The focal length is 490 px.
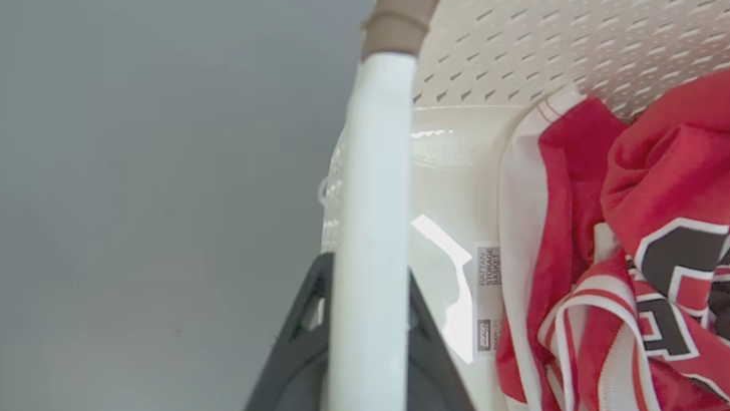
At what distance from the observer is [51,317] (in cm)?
21.0

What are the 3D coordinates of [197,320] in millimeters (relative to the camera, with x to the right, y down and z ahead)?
(-78, 53, 222)

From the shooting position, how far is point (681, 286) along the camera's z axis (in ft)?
0.507

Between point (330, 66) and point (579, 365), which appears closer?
point (579, 365)

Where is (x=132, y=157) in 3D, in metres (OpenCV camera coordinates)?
(-0.106, -0.022, 0.221)

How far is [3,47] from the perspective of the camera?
8.32 inches

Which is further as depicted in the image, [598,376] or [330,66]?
[330,66]

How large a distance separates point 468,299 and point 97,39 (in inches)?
8.00

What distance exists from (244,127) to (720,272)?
0.196 m

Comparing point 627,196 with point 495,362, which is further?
point 495,362

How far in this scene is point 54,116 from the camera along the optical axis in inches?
8.42

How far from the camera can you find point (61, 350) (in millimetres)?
210

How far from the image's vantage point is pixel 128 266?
21.8cm

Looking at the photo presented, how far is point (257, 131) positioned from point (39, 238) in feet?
0.356

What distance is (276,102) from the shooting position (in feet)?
0.776

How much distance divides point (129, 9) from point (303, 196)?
0.116 metres

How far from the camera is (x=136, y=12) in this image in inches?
8.85

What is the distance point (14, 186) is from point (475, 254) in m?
0.205

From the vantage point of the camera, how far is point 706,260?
149 mm

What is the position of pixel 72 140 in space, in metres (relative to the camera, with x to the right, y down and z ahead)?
(-0.131, -0.029, 0.215)

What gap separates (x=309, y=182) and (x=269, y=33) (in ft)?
0.243
